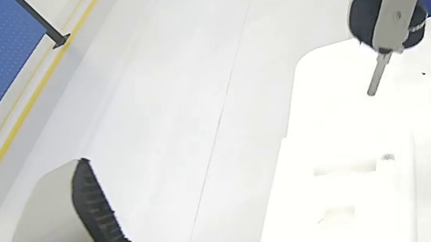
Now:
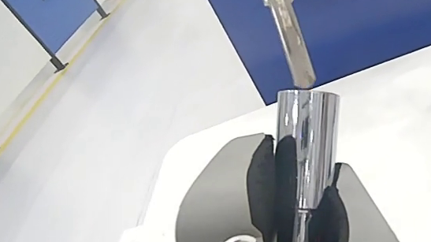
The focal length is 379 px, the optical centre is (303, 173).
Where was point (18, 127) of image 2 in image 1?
[85, 13]
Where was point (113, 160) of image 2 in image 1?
[189, 56]
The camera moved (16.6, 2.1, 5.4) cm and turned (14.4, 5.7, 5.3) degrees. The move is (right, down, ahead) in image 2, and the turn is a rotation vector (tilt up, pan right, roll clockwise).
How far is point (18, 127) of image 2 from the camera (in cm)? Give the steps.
Match in image 1: (85, 13)
Lens distortion: too large to triangulate
Depth by eye ~ 317.6 cm
